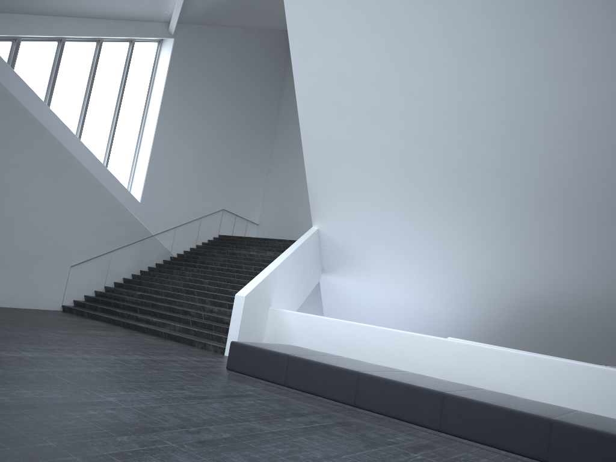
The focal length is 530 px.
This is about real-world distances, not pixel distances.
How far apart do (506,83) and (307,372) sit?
20.0ft

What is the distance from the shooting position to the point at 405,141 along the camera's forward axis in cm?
1193

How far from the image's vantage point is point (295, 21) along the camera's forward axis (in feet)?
39.0

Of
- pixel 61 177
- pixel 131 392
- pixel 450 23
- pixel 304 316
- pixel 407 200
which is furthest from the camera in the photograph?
pixel 61 177

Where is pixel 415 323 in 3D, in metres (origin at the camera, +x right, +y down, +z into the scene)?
(3.32, 2.86, 16.51)

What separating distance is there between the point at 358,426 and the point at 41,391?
11.3ft

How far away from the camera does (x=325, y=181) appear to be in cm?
1497

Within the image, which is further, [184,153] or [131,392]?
[184,153]

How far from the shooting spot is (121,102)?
17.1 meters

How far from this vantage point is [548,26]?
8309 mm

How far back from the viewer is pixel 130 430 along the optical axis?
4577 mm

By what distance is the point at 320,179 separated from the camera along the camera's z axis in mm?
15059

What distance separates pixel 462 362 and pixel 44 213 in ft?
36.8

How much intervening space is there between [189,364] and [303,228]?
15291 mm

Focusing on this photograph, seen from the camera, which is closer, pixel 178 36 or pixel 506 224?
pixel 506 224

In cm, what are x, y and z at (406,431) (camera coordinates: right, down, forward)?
(116, 235, 627)

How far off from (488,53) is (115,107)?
12.1 meters

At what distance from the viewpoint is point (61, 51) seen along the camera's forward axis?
14828 millimetres

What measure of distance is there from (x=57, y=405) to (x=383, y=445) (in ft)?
10.6

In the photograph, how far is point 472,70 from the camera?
968 centimetres

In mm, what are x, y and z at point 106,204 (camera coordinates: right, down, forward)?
(-6153, -819, 16312)

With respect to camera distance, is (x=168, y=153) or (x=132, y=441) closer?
(x=132, y=441)

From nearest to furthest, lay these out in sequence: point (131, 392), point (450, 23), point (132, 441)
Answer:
1. point (132, 441)
2. point (131, 392)
3. point (450, 23)
